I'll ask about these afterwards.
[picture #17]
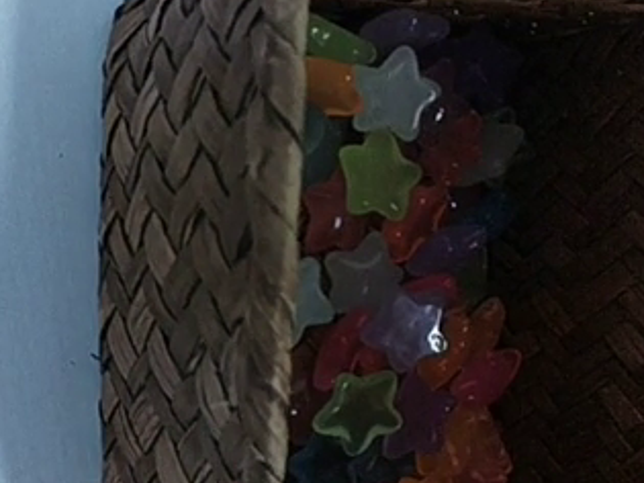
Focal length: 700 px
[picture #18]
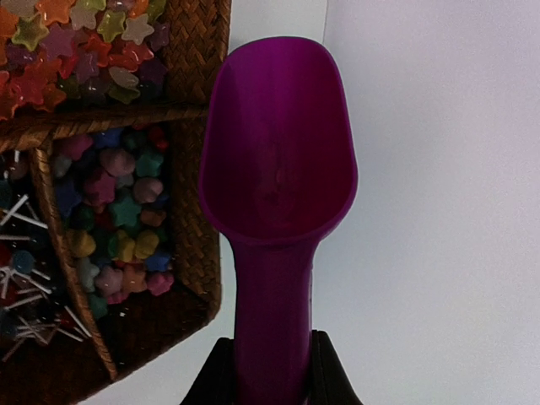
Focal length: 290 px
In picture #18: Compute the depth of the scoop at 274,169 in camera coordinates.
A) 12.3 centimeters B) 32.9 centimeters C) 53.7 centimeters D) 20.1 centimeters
A
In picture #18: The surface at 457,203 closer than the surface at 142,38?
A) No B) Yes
A
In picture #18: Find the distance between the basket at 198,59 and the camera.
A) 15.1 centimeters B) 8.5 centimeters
A
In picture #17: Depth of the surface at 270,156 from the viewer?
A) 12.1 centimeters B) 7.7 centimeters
B
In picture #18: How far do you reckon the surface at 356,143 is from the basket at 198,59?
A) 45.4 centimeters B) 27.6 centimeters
B
